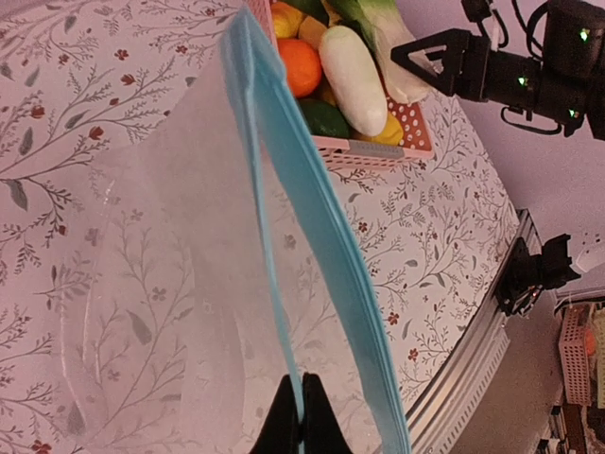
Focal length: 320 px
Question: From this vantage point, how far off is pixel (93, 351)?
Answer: 8.8 in

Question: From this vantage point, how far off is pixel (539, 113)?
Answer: 9.7 in

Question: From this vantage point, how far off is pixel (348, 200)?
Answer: 15.5 in

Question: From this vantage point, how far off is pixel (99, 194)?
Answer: 10.2 in

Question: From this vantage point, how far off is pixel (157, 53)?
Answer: 12.6 in

